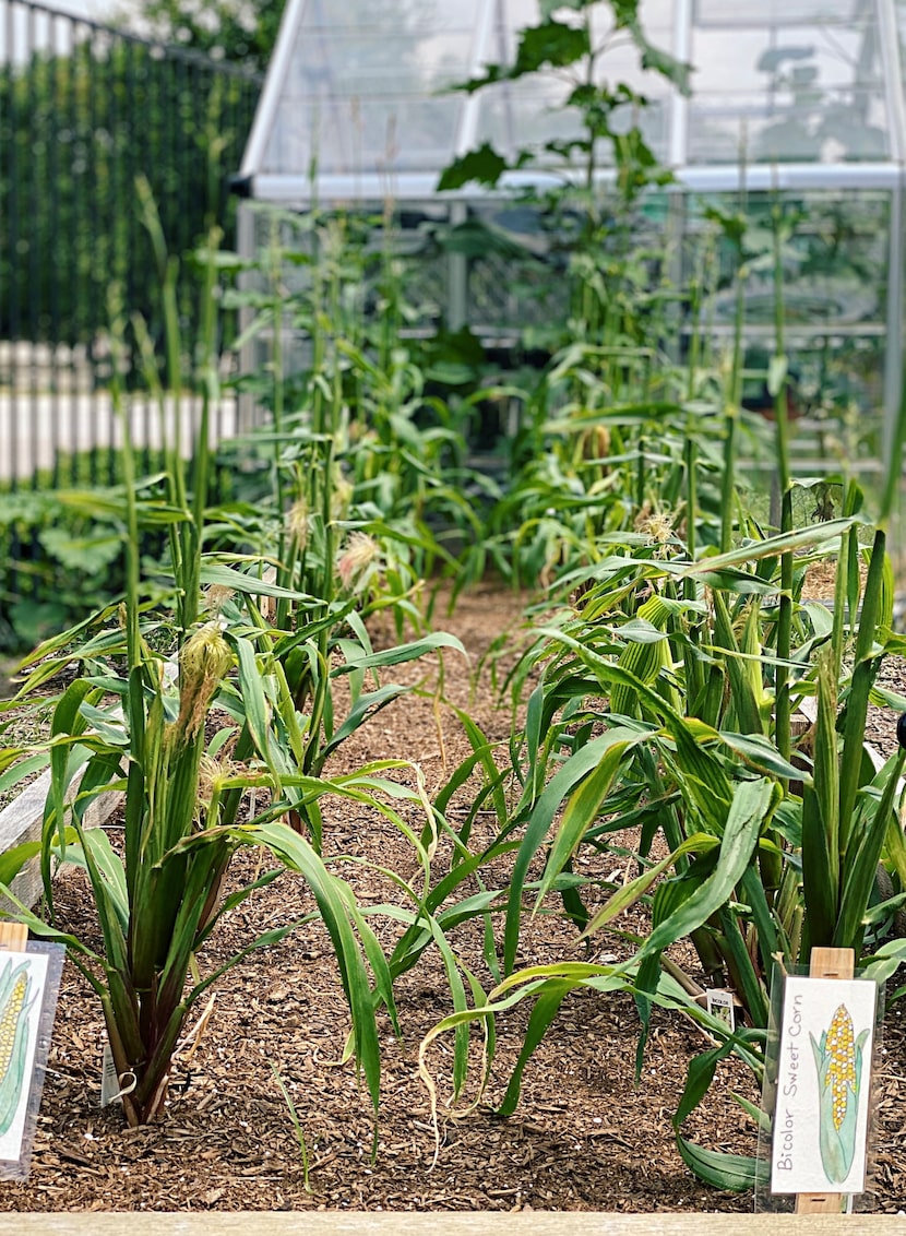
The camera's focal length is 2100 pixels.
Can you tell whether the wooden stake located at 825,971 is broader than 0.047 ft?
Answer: Yes.
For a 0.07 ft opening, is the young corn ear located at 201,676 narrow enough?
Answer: No.
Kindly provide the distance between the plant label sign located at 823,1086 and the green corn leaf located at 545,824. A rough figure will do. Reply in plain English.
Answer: The green corn leaf located at 545,824 lies at a distance from the plant label sign located at 823,1086 of about 1 ft.
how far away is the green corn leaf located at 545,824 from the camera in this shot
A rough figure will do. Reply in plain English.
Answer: Along the camera's viewing axis, the green corn leaf located at 545,824 is 6 ft out.
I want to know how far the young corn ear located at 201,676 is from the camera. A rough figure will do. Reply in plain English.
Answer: The young corn ear located at 201,676 lies at roughly 6 ft from the camera.
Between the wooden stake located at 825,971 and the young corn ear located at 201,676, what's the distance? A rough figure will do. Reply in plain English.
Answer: The wooden stake located at 825,971 and the young corn ear located at 201,676 are 2 ft apart.
